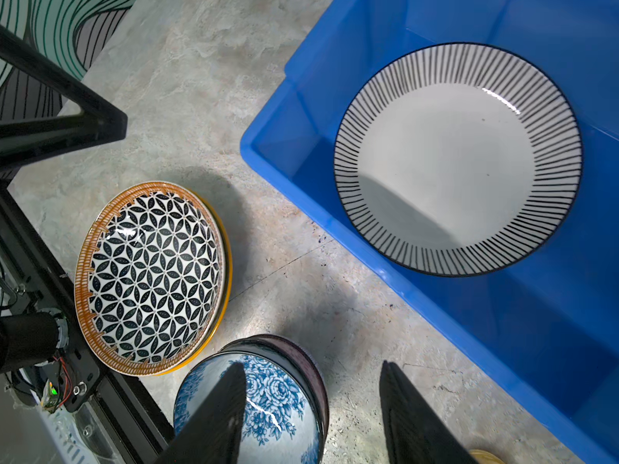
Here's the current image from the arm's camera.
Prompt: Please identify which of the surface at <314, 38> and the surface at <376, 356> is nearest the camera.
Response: surface at <314, 38>

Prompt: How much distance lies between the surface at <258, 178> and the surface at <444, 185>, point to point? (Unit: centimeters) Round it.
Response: 21

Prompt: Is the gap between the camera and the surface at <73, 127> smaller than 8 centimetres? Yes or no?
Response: no

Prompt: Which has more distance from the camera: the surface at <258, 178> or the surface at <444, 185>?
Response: surface at <258, 178>

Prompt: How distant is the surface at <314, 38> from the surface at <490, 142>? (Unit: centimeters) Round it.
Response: 19

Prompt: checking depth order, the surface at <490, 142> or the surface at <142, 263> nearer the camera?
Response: surface at <490, 142>

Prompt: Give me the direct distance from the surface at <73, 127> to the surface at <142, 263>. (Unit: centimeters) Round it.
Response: 23

